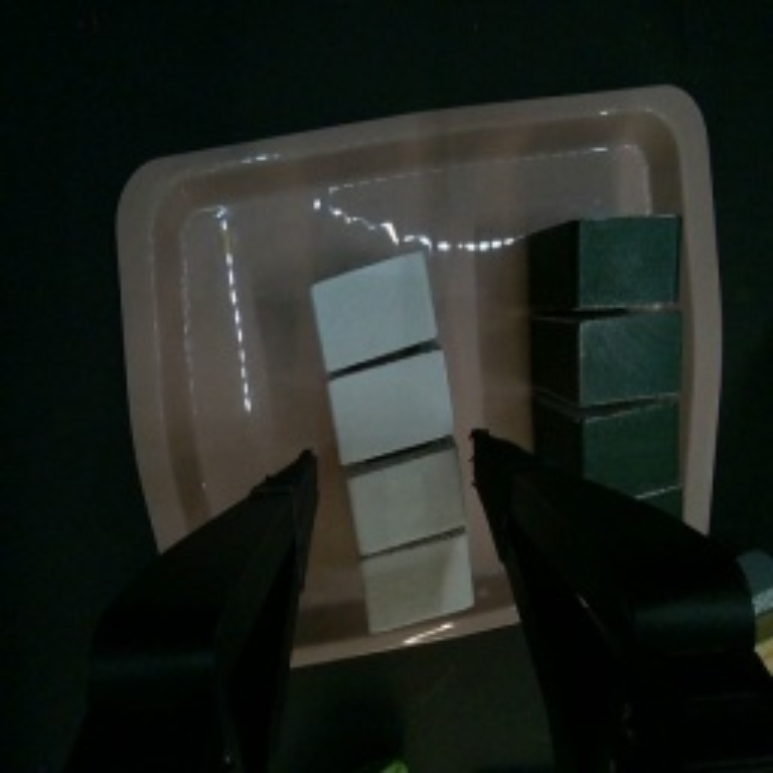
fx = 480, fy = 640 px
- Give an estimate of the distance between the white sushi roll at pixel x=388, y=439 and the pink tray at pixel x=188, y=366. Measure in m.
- 0.080 m
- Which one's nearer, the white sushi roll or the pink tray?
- The white sushi roll
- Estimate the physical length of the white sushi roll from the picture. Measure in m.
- 0.033 m
